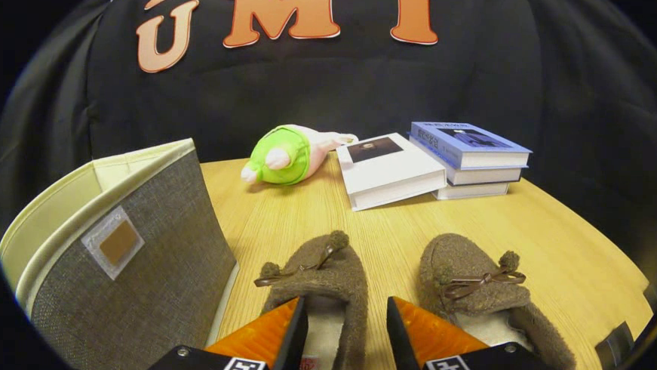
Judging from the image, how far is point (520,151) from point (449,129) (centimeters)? About 17.4 cm, straight-line.
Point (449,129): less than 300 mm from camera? No
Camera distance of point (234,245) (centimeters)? The camera is 30.9 cm from point (234,245).
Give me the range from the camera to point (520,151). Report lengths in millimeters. Roughly 326 mm.
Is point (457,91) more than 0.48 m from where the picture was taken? Yes
